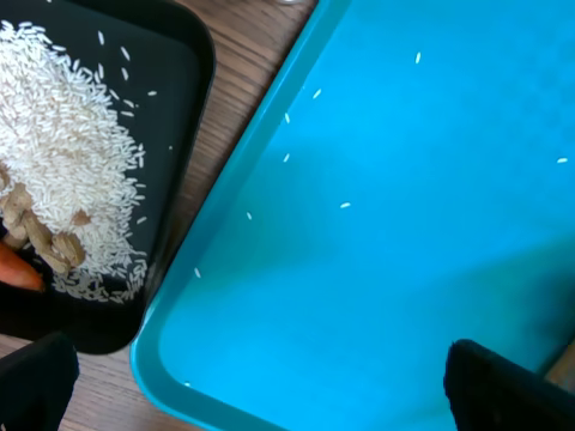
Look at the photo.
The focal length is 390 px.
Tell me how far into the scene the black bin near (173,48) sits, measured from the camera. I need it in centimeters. 21.0 cm
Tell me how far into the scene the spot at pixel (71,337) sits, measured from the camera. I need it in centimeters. 21.3 cm
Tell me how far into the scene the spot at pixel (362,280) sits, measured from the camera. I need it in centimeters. 26.1 cm
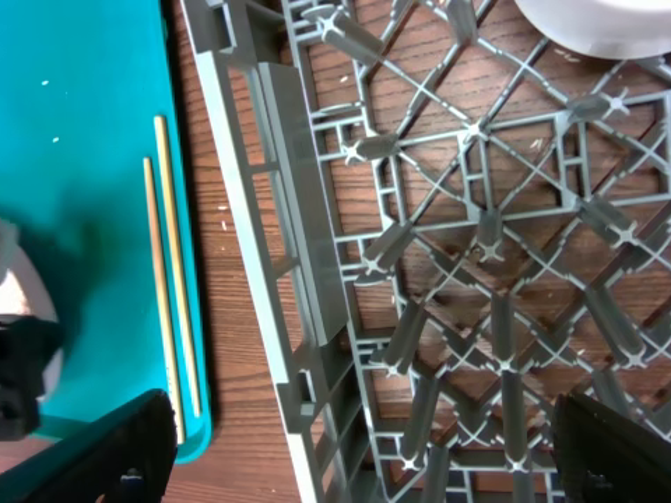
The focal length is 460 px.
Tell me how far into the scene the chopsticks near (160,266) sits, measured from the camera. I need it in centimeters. 35.9 cm
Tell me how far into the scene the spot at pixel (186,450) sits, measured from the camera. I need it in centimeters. 38.6 cm
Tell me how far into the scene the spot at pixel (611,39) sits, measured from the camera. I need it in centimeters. 17.8 cm
